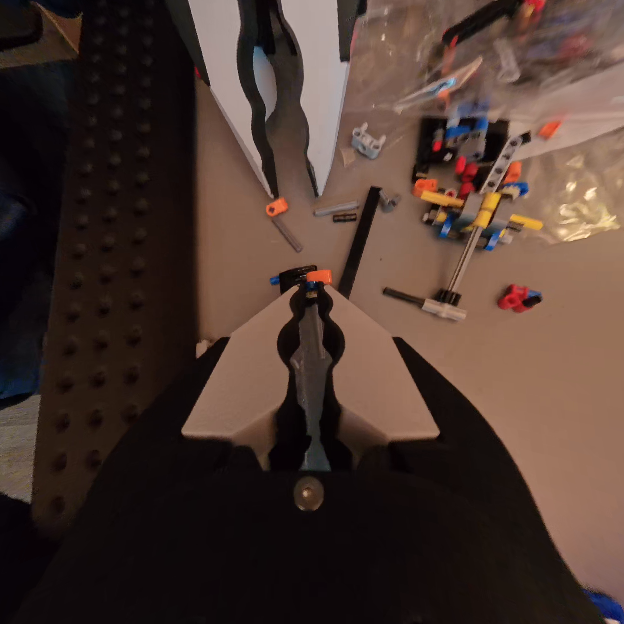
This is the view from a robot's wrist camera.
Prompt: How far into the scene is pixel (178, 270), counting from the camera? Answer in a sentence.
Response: Its depth is about 172 mm.

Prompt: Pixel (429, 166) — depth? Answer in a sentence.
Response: It's 186 mm away.

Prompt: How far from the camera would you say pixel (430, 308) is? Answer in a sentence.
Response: That's 158 mm.

